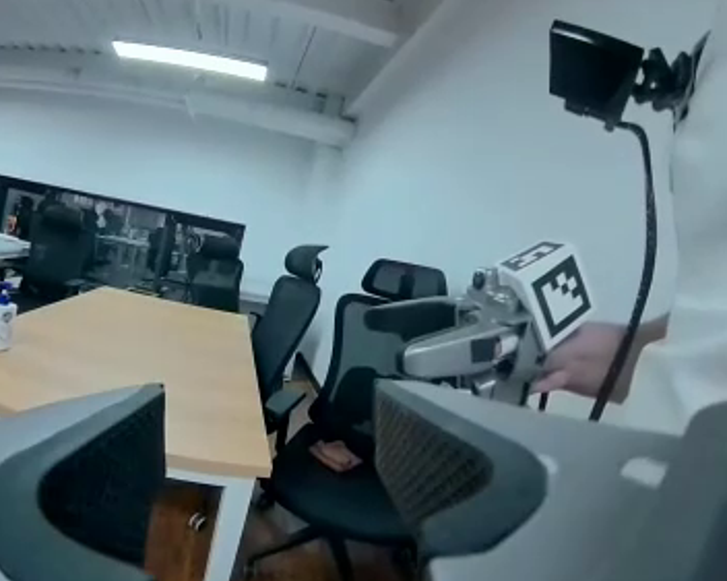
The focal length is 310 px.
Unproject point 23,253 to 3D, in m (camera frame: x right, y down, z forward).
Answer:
(-1.989, -0.144, 1.163)

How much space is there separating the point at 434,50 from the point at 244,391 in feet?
5.313

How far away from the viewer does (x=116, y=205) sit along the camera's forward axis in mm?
2183

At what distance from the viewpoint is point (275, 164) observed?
2585 millimetres

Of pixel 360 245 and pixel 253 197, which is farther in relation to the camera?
pixel 253 197

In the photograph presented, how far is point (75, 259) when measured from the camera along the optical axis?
1277 mm

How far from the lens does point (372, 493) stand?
87.8 centimetres

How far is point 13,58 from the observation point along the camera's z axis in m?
1.192

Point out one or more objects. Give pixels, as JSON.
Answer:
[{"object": "office chair", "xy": [327, 400]}]

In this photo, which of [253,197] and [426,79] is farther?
[253,197]

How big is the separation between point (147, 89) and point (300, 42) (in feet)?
4.196

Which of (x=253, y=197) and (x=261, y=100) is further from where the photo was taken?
(x=253, y=197)

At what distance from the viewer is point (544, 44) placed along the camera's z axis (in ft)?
2.434

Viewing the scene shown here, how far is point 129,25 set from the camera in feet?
4.385

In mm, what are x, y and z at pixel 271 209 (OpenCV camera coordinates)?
(-814, -724, 2655)

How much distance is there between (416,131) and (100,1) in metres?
2.258

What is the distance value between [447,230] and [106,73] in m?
2.741

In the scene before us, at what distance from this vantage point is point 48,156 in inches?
68.67
